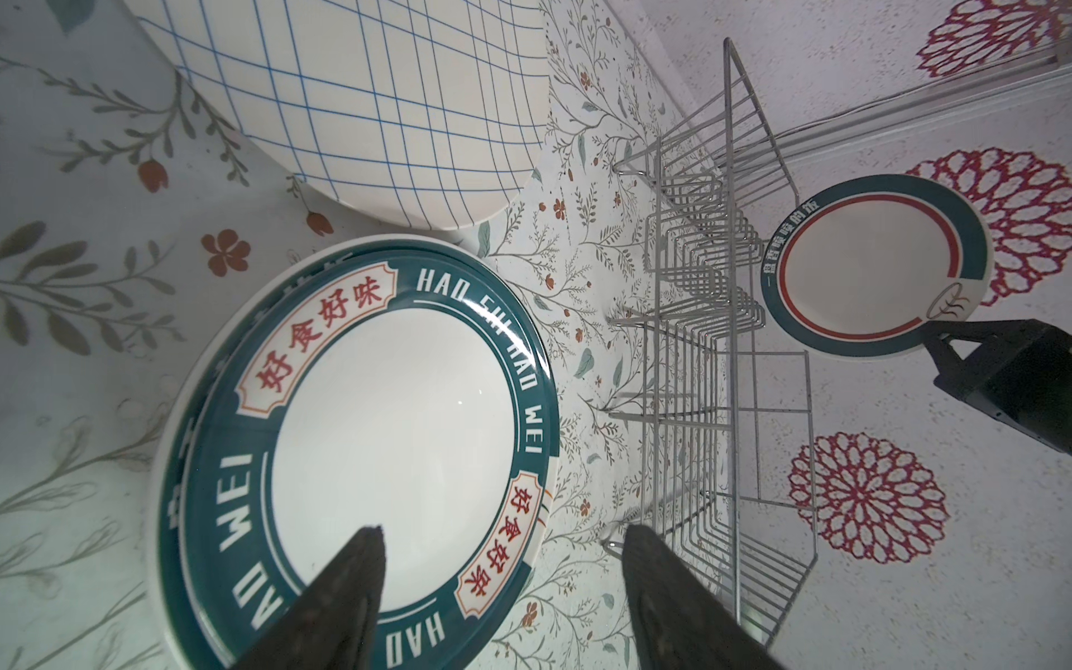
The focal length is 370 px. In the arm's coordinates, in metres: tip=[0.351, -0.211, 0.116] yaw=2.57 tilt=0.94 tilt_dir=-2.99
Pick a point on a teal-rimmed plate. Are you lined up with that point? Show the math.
Teal-rimmed plate: pixel (329, 438)
Going straight down, the gripper lands at: (342, 469)
Offset right in the picture: about -0.006 m
Offset up in the picture: about 0.014 m
Picture right, in the arm's axes = (cos(yaw), sin(yaw)) = (cos(2.57), sin(2.57)) = (-0.841, 0.541)
Picture up, in the arm's axes = (-sin(yaw), cos(yaw)) = (-0.541, -0.841)
Move = offset right * picture right + offset up * picture up = -0.006 * (-0.841, 0.541) + 0.014 * (-0.541, -0.841) = (-0.003, -0.015) m
New position = tip + move = (0.351, -0.211) + (-0.003, -0.015) = (0.348, -0.226) m
Distance to move = sqrt((-0.003)^2 + (-0.015)^2) = 0.015 m
Lined up (within 0.02 m)? 0.015 < 0.02, so yes
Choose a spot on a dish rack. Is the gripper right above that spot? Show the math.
Dish rack: pixel (683, 508)
Going straight down, the gripper lands at: (342, 469)
Offset right in the picture: about 0.417 m
Offset up in the picture: about -0.119 m
Picture right, in the arm's axes = (cos(yaw), sin(yaw)) = (cos(2.57), sin(2.57)) = (-0.841, 0.541)
Picture up, in the arm's axes = (-sin(yaw), cos(yaw)) = (-0.541, -0.841)
Move = offset right * picture right + offset up * picture up = 0.417 * (-0.841, 0.541) + (-0.119) * (-0.541, -0.841) = (-0.286, 0.326) m
New position = tip + move = (0.351, -0.211) + (-0.286, 0.326) = (0.065, 0.115) m
Distance to move = sqrt((-0.286)^2 + 0.326^2) = 0.434 m
Lined up (within 0.02 m)? 0.434 >= 0.02, so no
